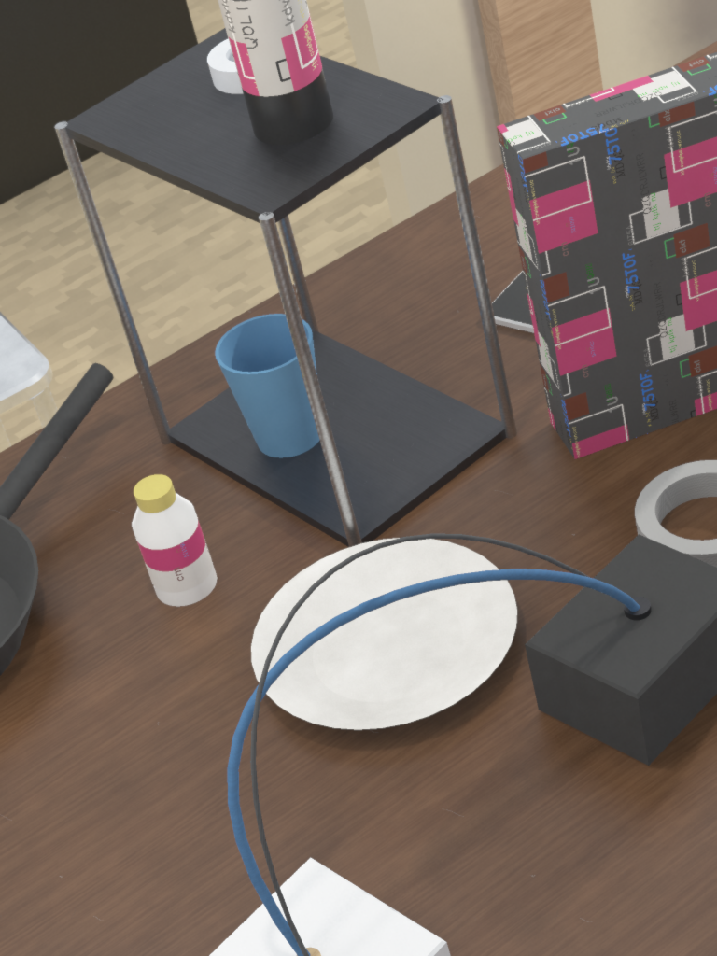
the cup at (271, 390) depth estimate (m): 1.63
sensor-to-bottle at (172, 543) distance (m): 1.55
the cup at (271, 390) → the plate at (390, 641) length (m): 0.25
depth reading for the plate at (390, 641) (m): 1.50
camera-to-surface at (337, 713) distance (m): 1.44
dist the surface at (337, 724) to the bottle at (172, 543) (m): 0.21
distance camera to the surface at (337, 724) (m): 1.42
farther one between the surface at (557, 718) and the surface at (522, 302): surface at (522, 302)
